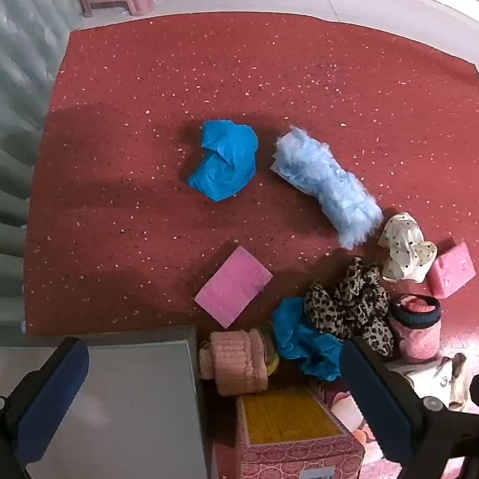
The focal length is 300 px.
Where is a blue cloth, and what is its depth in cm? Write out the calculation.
Pixel: (222, 159)
Edge pixels: (214, 201), (235, 124)
Span in pixels = √((235 − 214)² + (201 − 124)²) = 80 px
Real span ≈ 7.4 cm
Depth = focal length × real span ÷ span in pixels = 300 × 7.4 ÷ 80 = 27.8 cm
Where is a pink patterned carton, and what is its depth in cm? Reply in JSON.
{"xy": [293, 457], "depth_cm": 13.5}
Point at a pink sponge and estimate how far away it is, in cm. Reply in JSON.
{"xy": [232, 286], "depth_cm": 27.4}
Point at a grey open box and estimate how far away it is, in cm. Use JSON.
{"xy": [133, 433], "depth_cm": 18.7}
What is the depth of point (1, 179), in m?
0.655
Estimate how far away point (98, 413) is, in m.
0.189
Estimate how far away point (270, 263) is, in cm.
29.3
